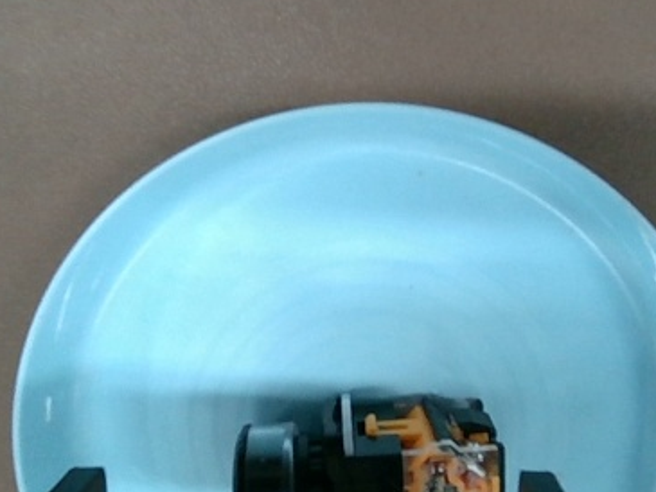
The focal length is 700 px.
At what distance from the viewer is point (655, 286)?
0.571 ft

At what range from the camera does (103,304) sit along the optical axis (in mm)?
188

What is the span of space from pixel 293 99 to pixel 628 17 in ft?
0.290

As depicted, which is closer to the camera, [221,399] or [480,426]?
[480,426]

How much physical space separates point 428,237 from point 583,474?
0.081 metres

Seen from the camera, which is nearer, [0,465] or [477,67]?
[477,67]

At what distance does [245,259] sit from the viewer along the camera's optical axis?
7.41 inches

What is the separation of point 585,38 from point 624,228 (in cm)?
5.0

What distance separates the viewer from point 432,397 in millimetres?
193

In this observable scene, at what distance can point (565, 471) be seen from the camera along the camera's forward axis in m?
0.194

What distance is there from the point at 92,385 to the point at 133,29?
0.317 ft

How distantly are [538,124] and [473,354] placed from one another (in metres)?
0.064

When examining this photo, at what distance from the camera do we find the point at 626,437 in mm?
189

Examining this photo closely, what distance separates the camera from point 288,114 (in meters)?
0.171

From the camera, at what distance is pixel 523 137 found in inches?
6.52

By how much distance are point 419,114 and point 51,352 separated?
115 millimetres

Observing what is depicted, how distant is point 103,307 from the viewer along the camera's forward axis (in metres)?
0.188

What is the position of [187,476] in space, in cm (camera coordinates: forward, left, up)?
(20.3, 4.1, -6.7)

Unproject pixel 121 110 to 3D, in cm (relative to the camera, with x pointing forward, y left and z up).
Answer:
(18.8, 5.5, 3.6)

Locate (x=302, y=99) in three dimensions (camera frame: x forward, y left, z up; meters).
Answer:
(0.184, 0.007, 0.039)

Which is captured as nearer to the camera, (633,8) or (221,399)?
(633,8)
